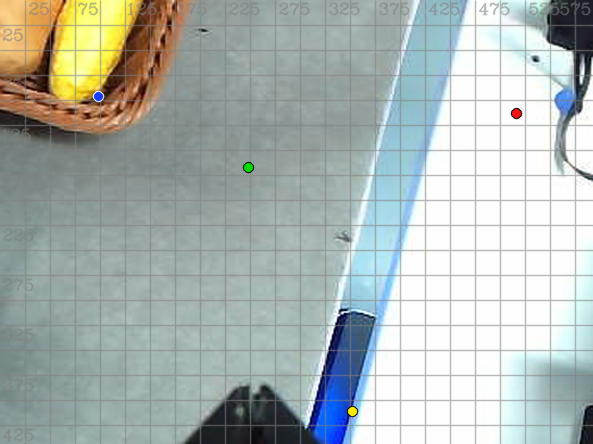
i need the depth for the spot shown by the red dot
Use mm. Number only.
555

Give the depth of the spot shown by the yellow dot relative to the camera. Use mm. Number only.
470

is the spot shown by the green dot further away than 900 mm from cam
no

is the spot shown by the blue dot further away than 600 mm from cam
no

